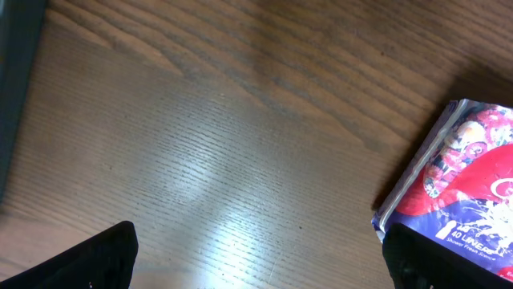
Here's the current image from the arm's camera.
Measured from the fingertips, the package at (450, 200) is sixteen centimetres away.
